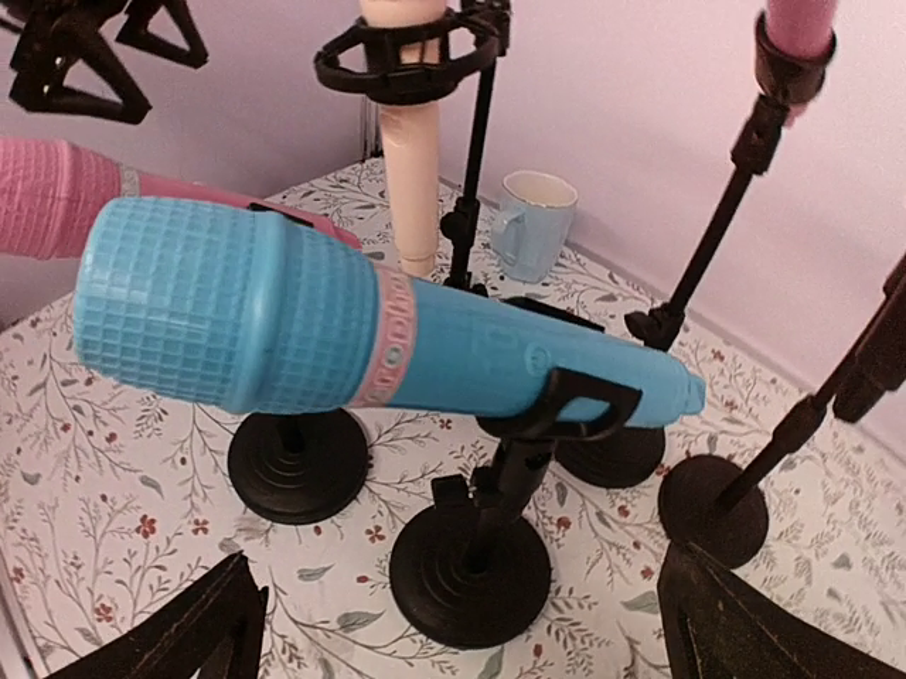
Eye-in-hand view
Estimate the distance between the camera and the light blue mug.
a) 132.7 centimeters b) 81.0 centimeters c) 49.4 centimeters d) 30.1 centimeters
c)
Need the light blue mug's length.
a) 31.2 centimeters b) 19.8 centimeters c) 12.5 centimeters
c)
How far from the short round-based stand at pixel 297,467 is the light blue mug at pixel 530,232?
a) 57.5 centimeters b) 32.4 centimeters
b)
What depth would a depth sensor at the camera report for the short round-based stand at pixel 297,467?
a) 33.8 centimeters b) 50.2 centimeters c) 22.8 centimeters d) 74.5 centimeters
a)
